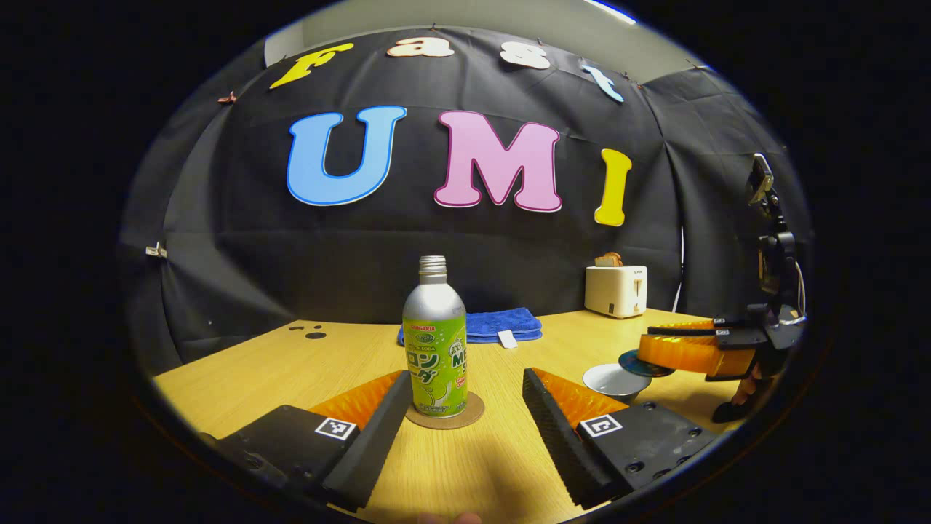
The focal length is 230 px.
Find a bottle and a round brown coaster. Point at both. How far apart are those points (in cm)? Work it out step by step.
Bottle: at (434, 310), depth ≈ 20.3 cm
Round brown coaster: at (467, 417), depth ≈ 22.1 cm
Offset in the image plane ≈ 16.0 cm
Depth offset = 22.1 - 20.3 = 1.8 cm
Straight-line distance = √(offset in the image plane² + depth offset²) = √(16.0² + 1.8²) = 16.1 cm
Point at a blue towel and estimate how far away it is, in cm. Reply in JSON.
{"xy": [515, 319], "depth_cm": 57.7}
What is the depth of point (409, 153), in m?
0.51
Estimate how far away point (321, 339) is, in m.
0.46
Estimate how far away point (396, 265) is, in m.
0.57
